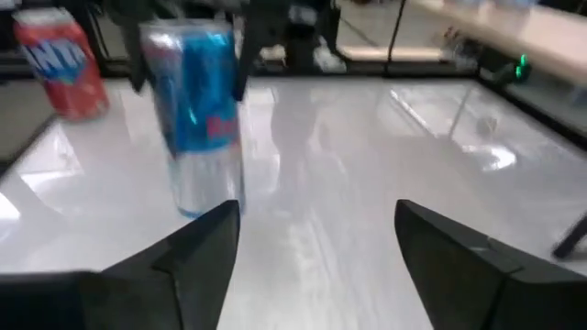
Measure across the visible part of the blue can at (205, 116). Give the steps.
True size ≈ 4.9 cm
Edge pixels: (159, 120), (236, 114)
Size in the image = sqrt((236 - 159)^2 + (120 - 114)^2) = 77 px
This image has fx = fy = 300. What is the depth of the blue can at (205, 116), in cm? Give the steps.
Depth = focal length * true size / size in the image = 300 * 4.9 / 77 = 19.1 cm
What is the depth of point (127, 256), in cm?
23.9
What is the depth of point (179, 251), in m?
0.066
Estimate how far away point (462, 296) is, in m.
0.073
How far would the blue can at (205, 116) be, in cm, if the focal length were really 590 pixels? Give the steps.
Depth = focal length * true size / size in the image = 590 * 4.9 / 77 = 37.5 cm
